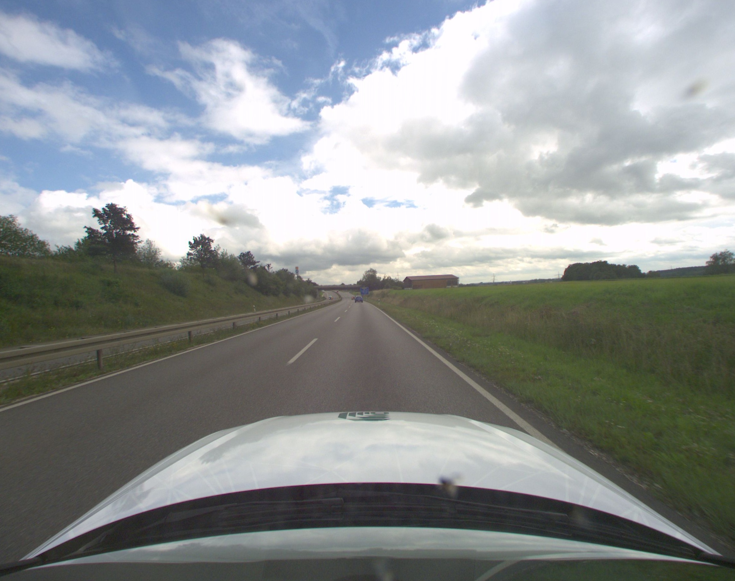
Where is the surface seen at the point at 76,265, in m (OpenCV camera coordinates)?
(-29.48, -2.45, 30.60)

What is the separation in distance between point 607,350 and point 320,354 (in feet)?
23.2

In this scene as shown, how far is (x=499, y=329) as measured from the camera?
506 inches

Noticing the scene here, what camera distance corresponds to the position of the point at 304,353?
27.6ft

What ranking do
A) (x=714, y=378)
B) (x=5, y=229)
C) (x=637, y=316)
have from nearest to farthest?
(x=714, y=378), (x=637, y=316), (x=5, y=229)

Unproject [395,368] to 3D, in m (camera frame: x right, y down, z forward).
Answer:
(0.56, 1.59, 6.44)

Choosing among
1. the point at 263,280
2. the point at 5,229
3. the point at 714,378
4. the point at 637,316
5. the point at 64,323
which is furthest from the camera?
the point at 263,280

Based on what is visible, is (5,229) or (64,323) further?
(5,229)

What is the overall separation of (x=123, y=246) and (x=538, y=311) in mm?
40320

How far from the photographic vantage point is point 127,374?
21.3 feet

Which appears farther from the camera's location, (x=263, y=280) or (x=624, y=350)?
(x=263, y=280)

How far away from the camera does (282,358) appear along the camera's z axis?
7766 mm

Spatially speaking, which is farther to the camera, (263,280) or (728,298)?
(263,280)

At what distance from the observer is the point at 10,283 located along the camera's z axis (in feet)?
66.3

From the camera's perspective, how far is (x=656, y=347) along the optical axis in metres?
6.77

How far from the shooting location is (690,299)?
26.5ft

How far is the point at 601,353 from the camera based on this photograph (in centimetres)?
768

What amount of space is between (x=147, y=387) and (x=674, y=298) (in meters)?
12.6

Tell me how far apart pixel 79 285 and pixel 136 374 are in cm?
2859

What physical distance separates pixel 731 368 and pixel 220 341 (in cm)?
1295

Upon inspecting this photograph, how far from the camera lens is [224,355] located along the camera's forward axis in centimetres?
837

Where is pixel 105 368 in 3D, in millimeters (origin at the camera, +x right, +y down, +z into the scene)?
(-6341, 1849, 7305)

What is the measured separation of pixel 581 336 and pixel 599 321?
63 cm
